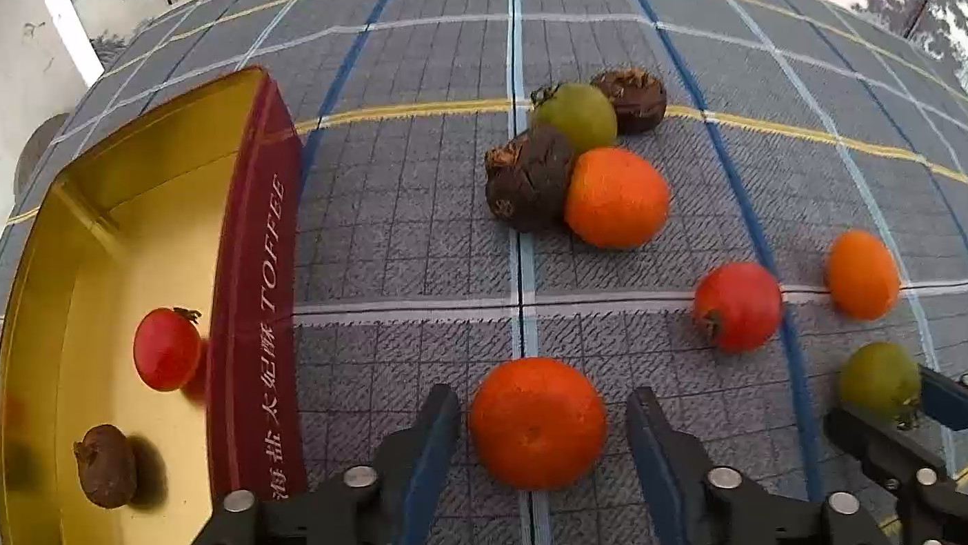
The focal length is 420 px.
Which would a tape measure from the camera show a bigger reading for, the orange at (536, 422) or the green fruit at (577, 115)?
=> the green fruit
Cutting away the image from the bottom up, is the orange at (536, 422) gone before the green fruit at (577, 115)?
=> yes
